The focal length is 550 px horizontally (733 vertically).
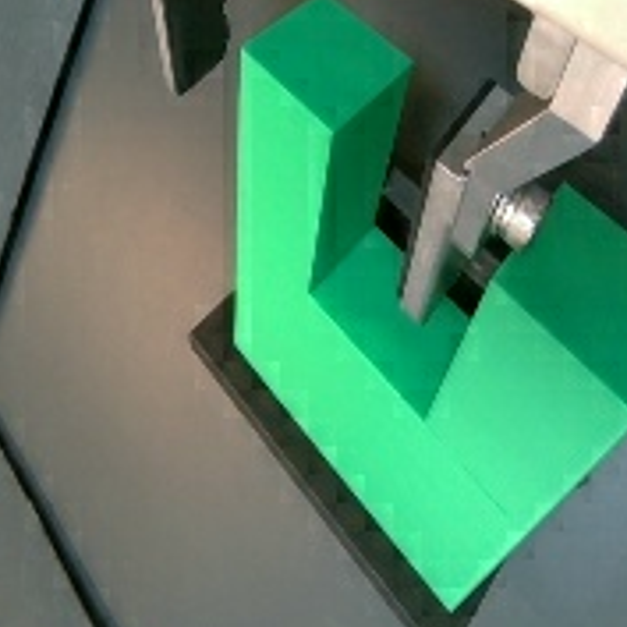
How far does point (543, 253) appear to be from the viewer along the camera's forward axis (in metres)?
0.114

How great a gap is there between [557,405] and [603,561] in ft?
0.332

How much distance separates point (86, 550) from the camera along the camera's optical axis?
11.67 inches

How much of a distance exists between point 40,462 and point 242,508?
140mm

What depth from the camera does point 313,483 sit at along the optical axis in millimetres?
192

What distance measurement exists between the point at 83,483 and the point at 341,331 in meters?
0.205

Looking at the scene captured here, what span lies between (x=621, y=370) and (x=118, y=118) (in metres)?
0.243

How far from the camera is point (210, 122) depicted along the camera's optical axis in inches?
9.74

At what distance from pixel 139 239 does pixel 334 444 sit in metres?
0.138

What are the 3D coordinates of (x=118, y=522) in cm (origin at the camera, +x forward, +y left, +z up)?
(28.5, 10.2, -8.2)

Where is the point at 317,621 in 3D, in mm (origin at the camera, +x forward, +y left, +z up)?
(235, -1, -96)

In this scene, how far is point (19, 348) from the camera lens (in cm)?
31.5

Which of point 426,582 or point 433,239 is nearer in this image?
point 433,239

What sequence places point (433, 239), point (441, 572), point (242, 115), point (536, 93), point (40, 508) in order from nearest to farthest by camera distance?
point (536, 93) < point (433, 239) < point (242, 115) < point (441, 572) < point (40, 508)

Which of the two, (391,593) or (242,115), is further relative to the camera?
(391,593)

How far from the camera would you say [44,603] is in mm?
288

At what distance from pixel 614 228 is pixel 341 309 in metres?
0.068

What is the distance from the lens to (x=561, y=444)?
0.115m

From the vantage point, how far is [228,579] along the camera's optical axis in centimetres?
25.4

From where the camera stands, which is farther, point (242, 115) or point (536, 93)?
point (242, 115)

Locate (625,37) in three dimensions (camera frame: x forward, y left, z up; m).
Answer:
(0.066, -0.036, 0.024)

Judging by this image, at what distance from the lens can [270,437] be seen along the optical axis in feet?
0.647

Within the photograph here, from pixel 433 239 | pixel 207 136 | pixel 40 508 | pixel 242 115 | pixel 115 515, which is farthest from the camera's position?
pixel 40 508
